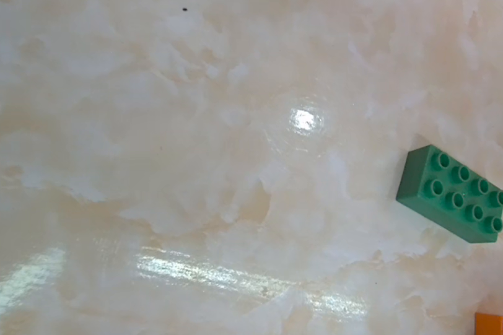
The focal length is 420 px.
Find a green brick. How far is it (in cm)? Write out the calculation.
Pixel: (443, 191)
Edges: (404, 166), (502, 223)
Size in the image = √((502 - 404)² + (223 - 166)²) = 113 px
Physical size ≈ 6.7 cm
Distance = focal length · physical size / size in the image = 420 · 6.7 / 113 = 24.9 cm
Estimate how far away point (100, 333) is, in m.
0.177
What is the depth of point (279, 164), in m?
0.220
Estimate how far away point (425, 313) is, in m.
0.247
